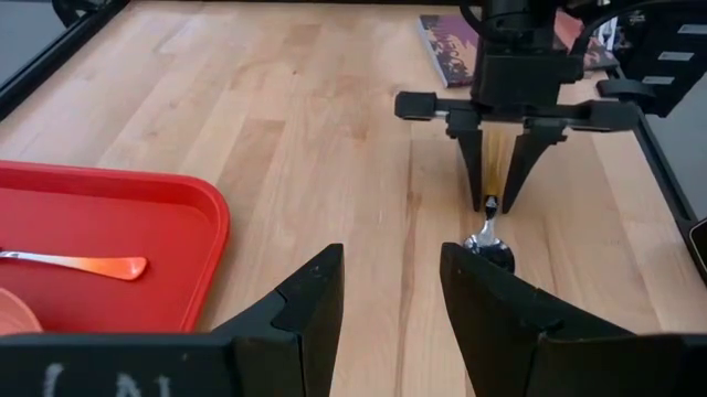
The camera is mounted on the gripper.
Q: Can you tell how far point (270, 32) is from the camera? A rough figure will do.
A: 54 cm
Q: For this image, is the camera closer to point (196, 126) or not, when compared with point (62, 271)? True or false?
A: false
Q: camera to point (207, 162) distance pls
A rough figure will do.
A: 38 cm
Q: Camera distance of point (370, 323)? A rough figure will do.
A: 27 cm
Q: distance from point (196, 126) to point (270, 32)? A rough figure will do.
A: 21 cm
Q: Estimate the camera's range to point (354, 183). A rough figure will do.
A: 36 cm
